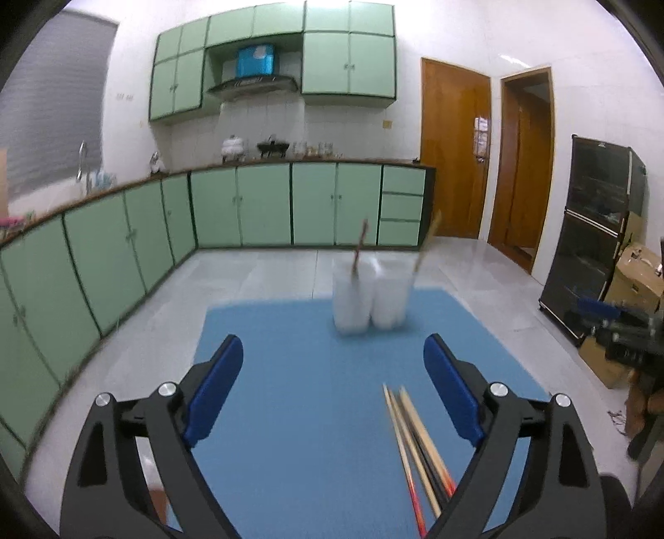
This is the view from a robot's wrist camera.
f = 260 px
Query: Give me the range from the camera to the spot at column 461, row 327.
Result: 48.3 centimeters
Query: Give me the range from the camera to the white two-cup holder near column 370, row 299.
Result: 46.1 centimeters
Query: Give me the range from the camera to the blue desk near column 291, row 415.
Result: 30.7 centimeters
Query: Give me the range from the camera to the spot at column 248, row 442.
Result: 25.9 centimeters
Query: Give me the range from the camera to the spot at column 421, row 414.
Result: 30.5 centimeters
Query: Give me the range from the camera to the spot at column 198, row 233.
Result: 214.8 centimeters
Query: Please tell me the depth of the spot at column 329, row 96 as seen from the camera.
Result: 182.1 centimeters
